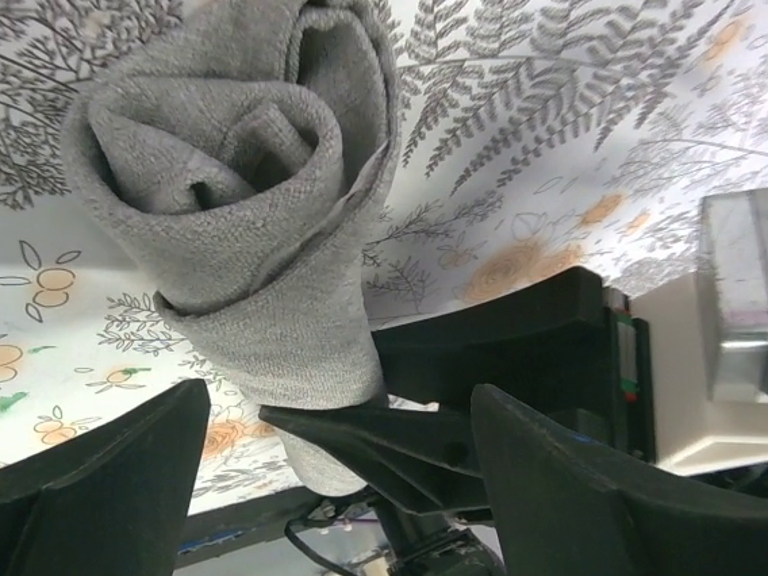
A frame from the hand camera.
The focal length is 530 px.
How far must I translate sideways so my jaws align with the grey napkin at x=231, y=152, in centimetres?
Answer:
left: 2.2
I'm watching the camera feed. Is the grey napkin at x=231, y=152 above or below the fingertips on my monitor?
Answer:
above
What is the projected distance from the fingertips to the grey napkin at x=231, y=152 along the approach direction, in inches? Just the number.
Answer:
0.7
